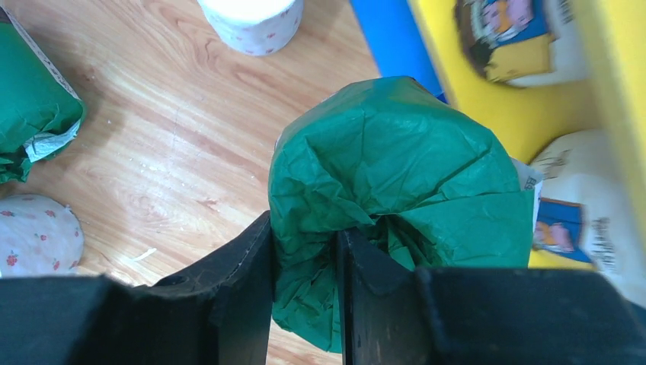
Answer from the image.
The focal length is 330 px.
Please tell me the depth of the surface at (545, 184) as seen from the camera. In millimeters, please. 256 millimeters
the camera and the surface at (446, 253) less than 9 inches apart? yes
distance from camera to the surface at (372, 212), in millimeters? 112 millimeters
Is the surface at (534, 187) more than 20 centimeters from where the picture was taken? no
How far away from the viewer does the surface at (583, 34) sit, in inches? 6.0 inches
